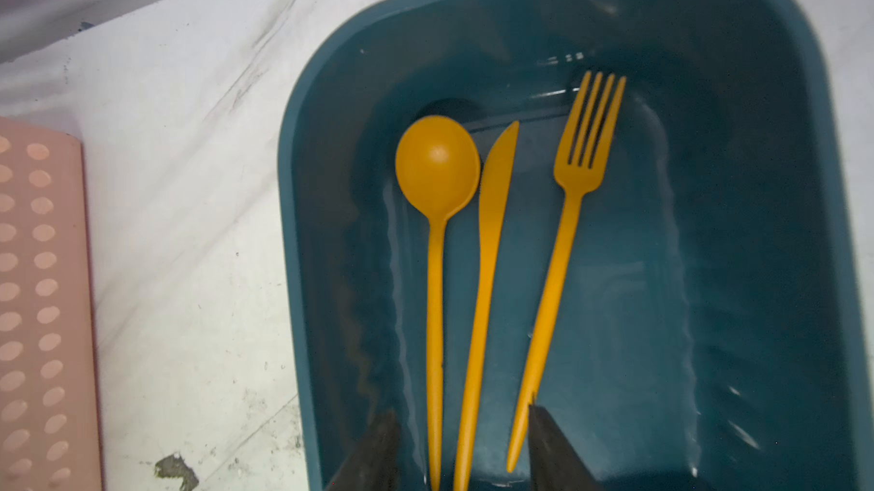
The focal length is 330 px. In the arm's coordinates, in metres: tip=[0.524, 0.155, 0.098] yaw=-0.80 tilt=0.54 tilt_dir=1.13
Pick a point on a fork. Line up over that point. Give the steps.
Fork: pixel (567, 239)
Where the gripper would land: (482, 354)
Error right in the picture ≈ 0.040 m
Error up in the picture ≈ 0.052 m
Picture right, in the arm's axes = (cos(yaw), sin(yaw)) = (cos(-0.80), sin(-0.80)) = (0.697, -0.717)
Picture up, in the arm's axes = (-sin(yaw), cos(yaw)) = (0.717, 0.697)
Move = error right * picture right + error up * picture up = 0.040 * (0.697, -0.717) + 0.052 * (0.717, 0.697) = (0.065, 0.008) m
Goal = tip + move = (0.524, 0.155) + (0.065, 0.008) = (0.589, 0.163) m
Length of the move = sqrt(0.065^2 + 0.008^2) = 0.065 m
Already lined up (within 0.02 m)? 0.065 >= 0.02, so no
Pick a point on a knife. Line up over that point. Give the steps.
Knife: pixel (489, 260)
Where the gripper would land: (482, 354)
Error right in the picture ≈ 0.004 m
Error up in the picture ≈ 0.043 m
Picture right, in the arm's axes = (cos(yaw), sin(yaw)) = (cos(-0.80), sin(-0.80)) = (0.697, -0.717)
Picture up, in the arm's axes = (-sin(yaw), cos(yaw)) = (0.717, 0.697)
Move = error right * picture right + error up * picture up = 0.004 * (0.697, -0.717) + 0.043 * (0.717, 0.697) = (0.034, 0.027) m
Goal = tip + move = (0.524, 0.155) + (0.034, 0.027) = (0.558, 0.182) m
Length of the move = sqrt(0.034^2 + 0.027^2) = 0.043 m
Already lined up (within 0.02 m)? 0.043 >= 0.02, so no
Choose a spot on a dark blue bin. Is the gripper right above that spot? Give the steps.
Dark blue bin: pixel (753, 210)
Where the gripper would land: (482, 354)
Error right in the picture ≈ 0.096 m
Error up in the picture ≈ 0.059 m
Picture right, in the arm's axes = (cos(yaw), sin(yaw)) = (cos(-0.80), sin(-0.80)) = (0.697, -0.717)
Picture up, in the arm's axes = (-sin(yaw), cos(yaw)) = (0.717, 0.697)
Move = error right * picture right + error up * picture up = 0.096 * (0.697, -0.717) + 0.059 * (0.717, 0.697) = (0.109, -0.028) m
Goal = tip + move = (0.524, 0.155) + (0.109, -0.028) = (0.633, 0.127) m
Length of the move = sqrt(0.109^2 + (-0.028)^2) = 0.113 m
Lined up (within 0.02 m)? 0.113 >= 0.02, so no
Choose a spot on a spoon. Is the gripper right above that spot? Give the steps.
Spoon: pixel (436, 160)
Where the gripper would land: (482, 354)
Error right in the picture ≈ -0.017 m
Error up in the picture ≈ 0.086 m
Picture right, in the arm's axes = (cos(yaw), sin(yaw)) = (cos(-0.80), sin(-0.80)) = (0.697, -0.717)
Picture up, in the arm's axes = (-sin(yaw), cos(yaw)) = (0.717, 0.697)
Move = error right * picture right + error up * picture up = -0.017 * (0.697, -0.717) + 0.086 * (0.717, 0.697) = (0.050, 0.072) m
Goal = tip + move = (0.524, 0.155) + (0.050, 0.072) = (0.574, 0.227) m
Length of the move = sqrt(0.050^2 + 0.072^2) = 0.088 m
Lined up (within 0.02 m)? 0.088 >= 0.02, so no
